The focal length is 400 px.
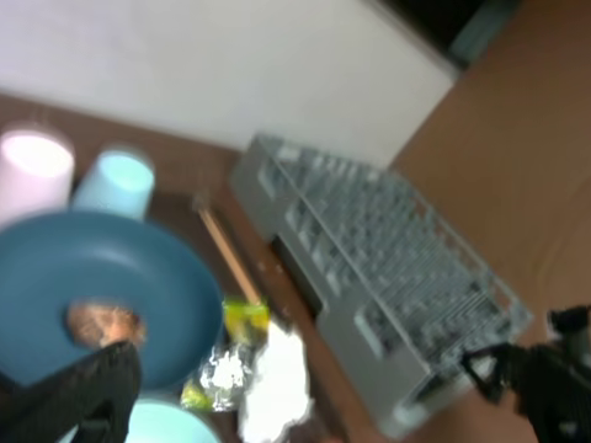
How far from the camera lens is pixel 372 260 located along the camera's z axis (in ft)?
2.308

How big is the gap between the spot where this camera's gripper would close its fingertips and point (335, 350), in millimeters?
448

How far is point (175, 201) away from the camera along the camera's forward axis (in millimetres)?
566

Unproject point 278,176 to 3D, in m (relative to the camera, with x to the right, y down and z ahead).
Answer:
(-0.024, -0.069, 0.617)

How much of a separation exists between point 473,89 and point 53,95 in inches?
35.23

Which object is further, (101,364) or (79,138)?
(79,138)

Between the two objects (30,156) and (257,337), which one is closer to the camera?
(30,156)

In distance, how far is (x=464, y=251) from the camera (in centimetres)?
88.0

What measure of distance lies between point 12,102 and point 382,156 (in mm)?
831

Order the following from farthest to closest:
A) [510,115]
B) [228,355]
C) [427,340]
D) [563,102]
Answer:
1. [510,115]
2. [563,102]
3. [427,340]
4. [228,355]

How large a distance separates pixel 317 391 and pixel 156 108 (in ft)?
1.627

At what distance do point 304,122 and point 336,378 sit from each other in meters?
0.550

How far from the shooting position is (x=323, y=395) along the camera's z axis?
1.454ft

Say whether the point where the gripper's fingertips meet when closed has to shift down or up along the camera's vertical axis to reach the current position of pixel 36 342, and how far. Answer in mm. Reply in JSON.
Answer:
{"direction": "down", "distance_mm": 61}

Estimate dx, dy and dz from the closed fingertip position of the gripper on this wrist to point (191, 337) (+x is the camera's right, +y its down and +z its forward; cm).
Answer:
(-10.7, 7.8, 30.1)

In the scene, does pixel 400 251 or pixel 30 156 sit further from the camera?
pixel 400 251

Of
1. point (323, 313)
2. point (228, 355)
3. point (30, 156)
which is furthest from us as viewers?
point (323, 313)

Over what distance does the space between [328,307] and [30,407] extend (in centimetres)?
48.1

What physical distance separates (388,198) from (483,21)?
503 mm

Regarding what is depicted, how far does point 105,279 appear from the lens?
1.334 ft

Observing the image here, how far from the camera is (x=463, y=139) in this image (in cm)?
99.1

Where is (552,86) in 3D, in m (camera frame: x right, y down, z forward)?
(0.581, -0.306, 0.849)

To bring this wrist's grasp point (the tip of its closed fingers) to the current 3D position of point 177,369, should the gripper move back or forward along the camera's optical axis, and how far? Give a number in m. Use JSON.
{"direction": "forward", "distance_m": 0.265}

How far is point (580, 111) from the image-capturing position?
80.9cm

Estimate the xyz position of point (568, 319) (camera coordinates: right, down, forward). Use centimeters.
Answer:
(30.0, 10.8, 41.1)

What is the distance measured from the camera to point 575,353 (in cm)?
39.5

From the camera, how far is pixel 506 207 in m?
0.912
